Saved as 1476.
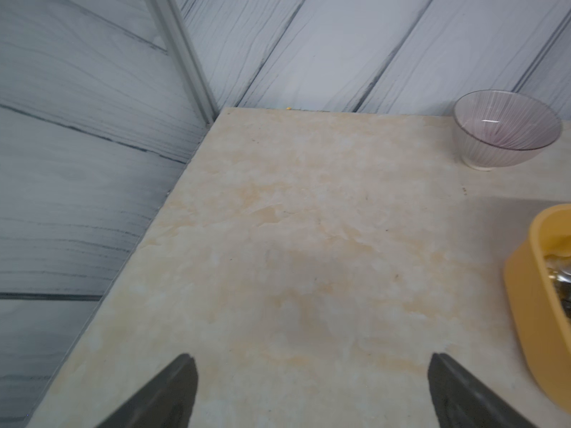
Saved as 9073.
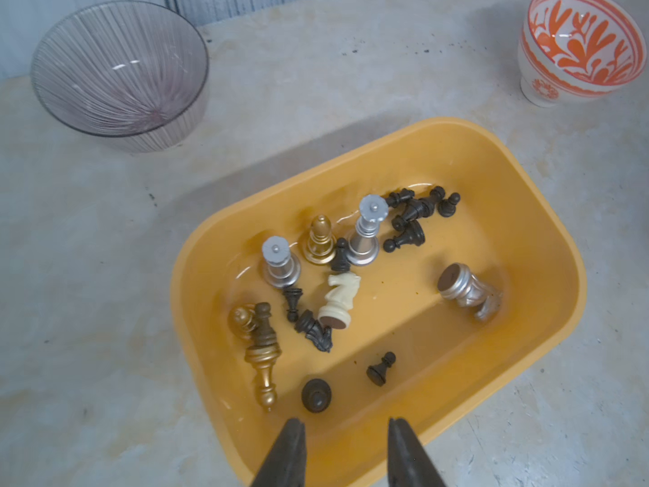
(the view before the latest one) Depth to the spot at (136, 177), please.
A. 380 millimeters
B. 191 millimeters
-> A
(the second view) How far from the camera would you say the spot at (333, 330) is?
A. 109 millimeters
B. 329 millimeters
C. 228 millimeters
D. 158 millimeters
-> C
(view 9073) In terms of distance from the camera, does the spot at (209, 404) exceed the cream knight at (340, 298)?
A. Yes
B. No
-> B
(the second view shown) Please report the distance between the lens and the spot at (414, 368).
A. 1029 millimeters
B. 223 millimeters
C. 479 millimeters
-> B
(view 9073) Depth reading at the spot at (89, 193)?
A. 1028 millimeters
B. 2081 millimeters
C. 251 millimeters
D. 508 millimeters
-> C
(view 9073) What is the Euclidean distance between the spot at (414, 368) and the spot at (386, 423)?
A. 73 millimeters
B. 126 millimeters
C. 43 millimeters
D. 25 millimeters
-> C
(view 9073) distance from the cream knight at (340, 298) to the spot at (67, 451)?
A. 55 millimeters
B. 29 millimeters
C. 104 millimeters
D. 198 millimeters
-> D
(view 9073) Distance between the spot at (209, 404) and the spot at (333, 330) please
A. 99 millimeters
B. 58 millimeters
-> A
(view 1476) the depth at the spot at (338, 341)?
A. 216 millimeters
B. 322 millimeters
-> A
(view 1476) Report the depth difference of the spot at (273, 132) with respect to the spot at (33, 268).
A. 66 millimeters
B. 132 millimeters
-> B
